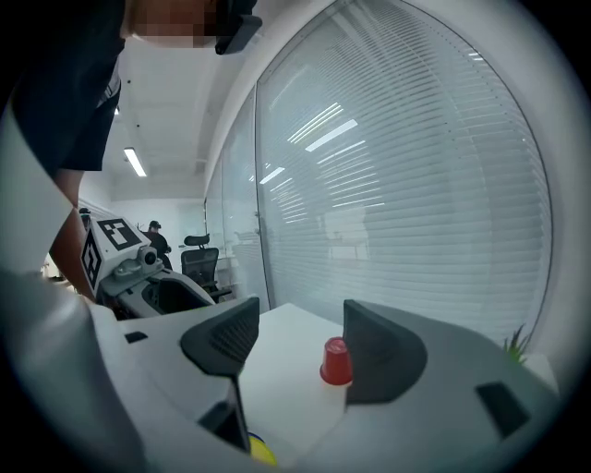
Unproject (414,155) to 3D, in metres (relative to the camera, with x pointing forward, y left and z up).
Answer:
(0.258, -0.285, 0.187)

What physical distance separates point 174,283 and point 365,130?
0.56m

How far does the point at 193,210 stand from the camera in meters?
3.54

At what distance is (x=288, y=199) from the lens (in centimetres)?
60.6

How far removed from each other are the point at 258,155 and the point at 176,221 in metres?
4.08

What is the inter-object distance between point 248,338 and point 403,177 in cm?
41.5

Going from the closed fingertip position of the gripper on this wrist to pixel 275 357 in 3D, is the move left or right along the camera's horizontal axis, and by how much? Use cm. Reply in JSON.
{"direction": "left", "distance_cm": 4.5}

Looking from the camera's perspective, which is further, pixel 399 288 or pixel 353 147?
pixel 353 147

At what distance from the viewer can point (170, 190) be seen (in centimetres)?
320.2

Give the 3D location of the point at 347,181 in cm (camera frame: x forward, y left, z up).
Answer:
(39.9, -15.1, 15.3)

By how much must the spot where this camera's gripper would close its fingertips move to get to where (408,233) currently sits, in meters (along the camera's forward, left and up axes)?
(0.185, -0.279, 0.049)

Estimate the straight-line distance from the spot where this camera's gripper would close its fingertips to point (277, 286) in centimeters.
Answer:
67.7

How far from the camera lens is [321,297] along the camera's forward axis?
1.644ft

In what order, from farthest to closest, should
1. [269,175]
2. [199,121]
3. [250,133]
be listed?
1. [199,121]
2. [250,133]
3. [269,175]

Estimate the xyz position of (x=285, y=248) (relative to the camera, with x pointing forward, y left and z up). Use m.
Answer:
(0.644, 0.057, -0.076)

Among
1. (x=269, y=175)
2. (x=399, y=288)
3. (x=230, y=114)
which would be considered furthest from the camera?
(x=230, y=114)

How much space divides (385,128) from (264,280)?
88.4cm

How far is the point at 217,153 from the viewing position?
196.3 cm

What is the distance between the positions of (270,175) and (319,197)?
36.2cm

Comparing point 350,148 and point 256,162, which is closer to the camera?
point 350,148

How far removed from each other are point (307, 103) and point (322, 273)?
70.9 centimetres

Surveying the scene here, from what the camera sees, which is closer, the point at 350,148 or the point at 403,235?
the point at 403,235

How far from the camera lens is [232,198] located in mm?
1267

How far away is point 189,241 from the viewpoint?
1.45 m

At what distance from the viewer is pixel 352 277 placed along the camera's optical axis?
40.8 cm

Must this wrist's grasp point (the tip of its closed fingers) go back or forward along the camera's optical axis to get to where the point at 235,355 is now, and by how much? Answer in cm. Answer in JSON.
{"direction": "back", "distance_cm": 5.0}

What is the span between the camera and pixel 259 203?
80.2 cm
